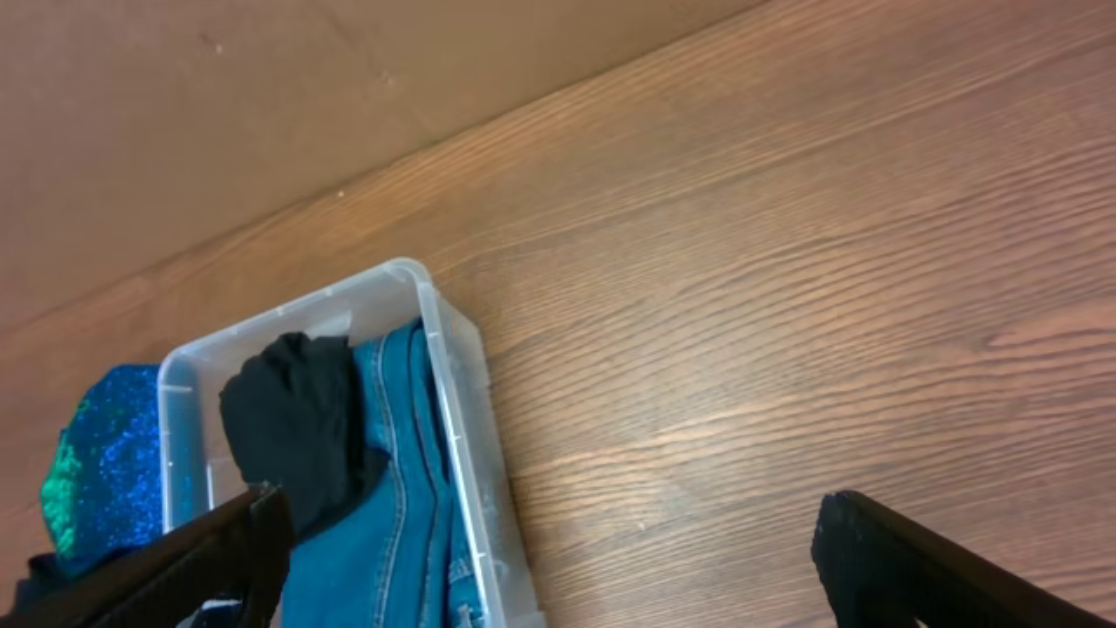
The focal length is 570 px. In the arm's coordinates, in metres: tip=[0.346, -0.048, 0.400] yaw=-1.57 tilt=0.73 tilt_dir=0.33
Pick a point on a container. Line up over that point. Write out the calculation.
Container: pixel (358, 307)
Where the gripper would land: (691, 472)
Error right in the picture ≈ -0.268 m
Error up in the picture ≈ 0.134 m
Picture right, in the arm's axes = (cos(yaw), sin(yaw)) = (cos(-1.57), sin(-1.57)) = (0.001, -1.000)
Picture up, in the arm's axes = (-sin(yaw), cos(yaw)) = (1.000, 0.001)
Move = error right × picture right + error up × picture up = -0.268 × (0.001, -1.000) + 0.134 × (1.000, 0.001) = (0.134, 0.268) m
Target = tip + move = (0.346, -0.048) + (0.134, 0.268) = (0.480, 0.220) m
Distance to move = √(0.134² + 0.268²) = 0.300 m
Lined up to begin with (within 0.02 m)? 0.300 ≥ 0.02, so no
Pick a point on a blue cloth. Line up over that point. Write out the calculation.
Blue cloth: pixel (374, 578)
Where the gripper would land: (691, 472)
Error right in the picture ≈ -0.255 m
Error up in the picture ≈ -0.088 m
Picture right, in the arm's axes = (cos(yaw), sin(yaw)) = (cos(-1.57), sin(-1.57)) = (0.001, -1.000)
Picture up, in the arm's axes = (-sin(yaw), cos(yaw)) = (1.000, 0.001)
Move = error right × picture right + error up × picture up = -0.255 × (0.001, -1.000) + (-0.088) × (1.000, 0.001) = (-0.088, 0.255) m
Target = tip + move = (0.346, -0.048) + (-0.088, 0.255) = (0.258, 0.207) m
Distance to move = √((-0.088)² + 0.255²) = 0.270 m
Lined up to begin with (within 0.02 m)? 0.270 ≥ 0.02, so no
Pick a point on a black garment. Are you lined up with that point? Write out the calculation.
Black garment: pixel (292, 421)
Where the gripper would land: (691, 472)
Error right in the picture ≈ -0.321 m
Error up in the picture ≈ 0.038 m
Picture right, in the arm's axes = (cos(yaw), sin(yaw)) = (cos(-1.57), sin(-1.57)) = (0.001, -1.000)
Picture up, in the arm's axes = (-sin(yaw), cos(yaw)) = (1.000, 0.001)
Move = error right × picture right + error up × picture up = -0.321 × (0.001, -1.000) + 0.038 × (1.000, 0.001) = (0.038, 0.321) m
Target = tip + move = (0.346, -0.048) + (0.038, 0.321) = (0.384, 0.273) m
Distance to move = √(0.038² + 0.321²) = 0.323 m
Lined up (within 0.02 m)? 0.323 ≥ 0.02, so no
